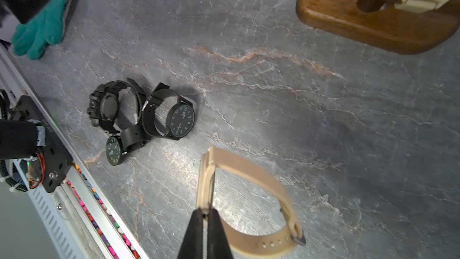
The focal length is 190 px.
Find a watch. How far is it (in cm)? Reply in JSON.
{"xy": [181, 116], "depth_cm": 22.2}
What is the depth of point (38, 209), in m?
0.332
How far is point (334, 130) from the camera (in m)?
0.186
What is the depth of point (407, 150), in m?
0.164
